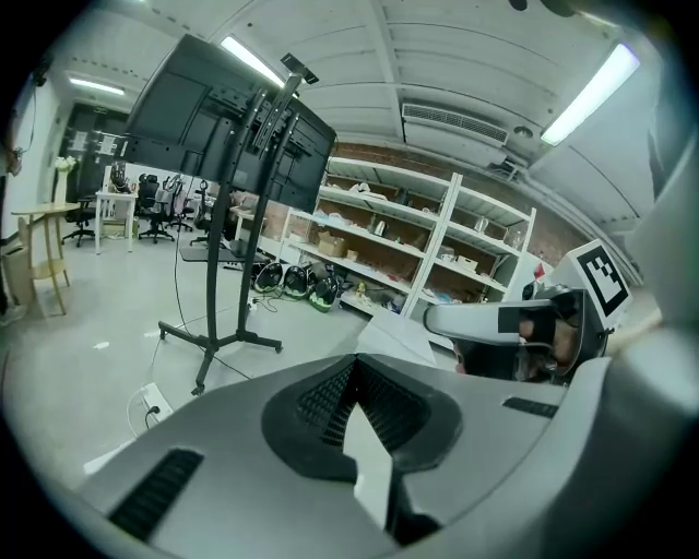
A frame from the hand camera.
distance from camera to the spot at pixel (409, 296)?
1: 121 centimeters
2: 186 centimeters
2
distance from camera to the spot at pixel (238, 251)?
1: 17 centimeters
2: 52 centimeters
3: 90 centimeters
4: 30 centimeters
3
distance from camera to the spot at pixel (469, 288)?
1: 129 centimeters
2: 218 centimeters
3: 369 centimeters
2
distance from camera to the spot at pixel (418, 357)?
1: 55 centimeters
2: 94 centimeters
2
distance from camera to the spot at pixel (393, 295)?
1: 487 centimeters
2: 253 centimeters
2
distance from camera to the spot at pixel (212, 311)?
1: 156 centimeters
2: 74 centimeters
2
Can you estimate how far the spot at pixel (212, 311) is from the spot at pixel (375, 302)?
1: 283 centimeters
2: 187 centimeters
3: 124 centimeters
4: 82 centimeters
2
Camera distance of the spot at pixel (375, 302)?
1: 393 centimeters
2: 130 centimeters
3: 226 centimeters
3
